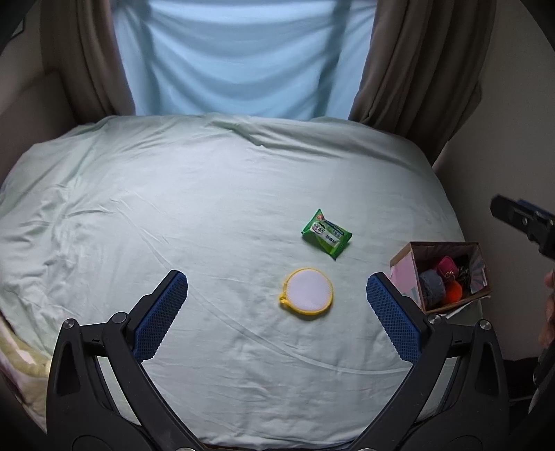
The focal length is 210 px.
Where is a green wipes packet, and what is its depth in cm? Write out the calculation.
Pixel: (327, 234)
Edges: (308, 221), (344, 249)
Span in the image = sqrt((344 - 308)**2 + (249 - 221)**2) = 46 px
Physical span ~ 10.4 cm
Depth = focal length * physical span / span in the image = 210 * 10.4 / 46 = 47.5 cm
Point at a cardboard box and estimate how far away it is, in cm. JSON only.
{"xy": [402, 258], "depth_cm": 41.9}
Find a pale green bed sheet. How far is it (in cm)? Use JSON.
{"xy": [173, 207], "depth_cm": 49.7}
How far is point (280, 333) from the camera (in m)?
0.35
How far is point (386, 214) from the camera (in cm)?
54.8
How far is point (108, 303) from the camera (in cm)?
32.1
